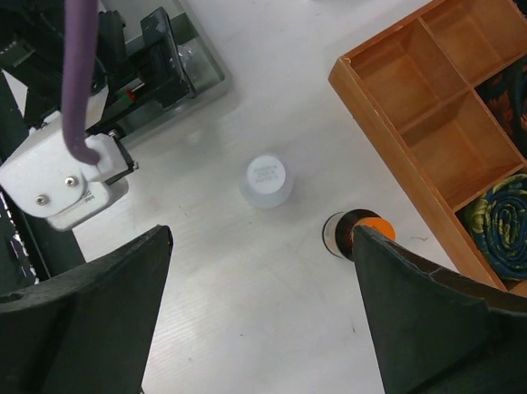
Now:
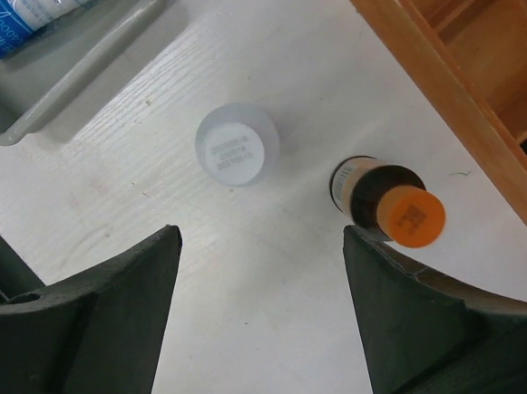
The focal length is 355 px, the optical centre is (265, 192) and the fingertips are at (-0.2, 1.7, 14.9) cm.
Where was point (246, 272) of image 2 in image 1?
[249, 289]
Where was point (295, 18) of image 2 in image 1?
[312, 116]
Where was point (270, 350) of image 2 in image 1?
[258, 365]
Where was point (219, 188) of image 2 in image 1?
[242, 220]
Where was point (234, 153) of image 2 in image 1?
[267, 174]
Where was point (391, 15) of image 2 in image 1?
[373, 121]
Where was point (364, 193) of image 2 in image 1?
[344, 223]
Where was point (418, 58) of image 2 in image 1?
[389, 150]
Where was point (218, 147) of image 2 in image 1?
[258, 168]
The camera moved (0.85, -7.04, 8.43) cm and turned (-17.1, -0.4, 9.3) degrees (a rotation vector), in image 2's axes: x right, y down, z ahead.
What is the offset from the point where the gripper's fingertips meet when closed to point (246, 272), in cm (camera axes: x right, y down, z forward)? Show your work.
Match in image 1: (249, 289)
Lens distortion: small
With the camera's turn undone = (249, 289) rotated by (17.1, 0.4, -9.3) degrees = (259, 182)
Shift in y = 182 - 272 = -90 px
Pixels from centre = 182 - 192 = -10 px
Depth = (focal length * move down - pixels from centre * move ahead) / shift = (355 * (-7.04) - (-10) * 8.43) / (-90) = (-2499.2 - (-84.3)) / (-90) = -2414.9 / (-90) = 26.8 cm
Right of the camera = (x - centre x) * depth / focal length = (246 - 265) * 26.8 / 355 = -1.4 cm
Down from the camera = (y - centre y) * depth / focal length = (272 - 192) * 26.8 / 355 = 6.0 cm
Offset = (right, down, depth) - fingertips = (-1.4, 6.0, 26.8) - (-0.2, 1.7, 14.9) = (-1.2, 4.3, 11.9) cm
Between the fingers? no
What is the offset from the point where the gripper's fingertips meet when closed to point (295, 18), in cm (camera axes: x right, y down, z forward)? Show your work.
Match in image 1: (312, 116)
Lens distortion: small
With the camera's turn undone = (312, 116) rotated by (17.1, 0.4, -9.3) degrees = (297, -14)
Shift in y = -14 - 18 = -32 px
Pixels from centre = -14 - 192 = -206 px
Depth = (focal length * move down - pixels from centre * move ahead) / shift = (355 * (-7.04) - (-206) * 8.43) / (-32) = (-2499.2 - (-1736.58)) / (-32) = -762.62 / (-32) = 23.8 cm
Right of the camera = (x - centre x) * depth / focal length = (295 - 265) * 23.8 / 355 = 2.0 cm
Down from the camera = (y - centre y) * depth / focal length = (18 - 192) * 23.8 / 355 = -11.7 cm
Offset = (right, down, depth) - fingertips = (2.0, -11.7, 23.8) - (-0.2, 1.7, 14.9) = (2.2, -13.4, 8.9) cm
Between the fingers? no
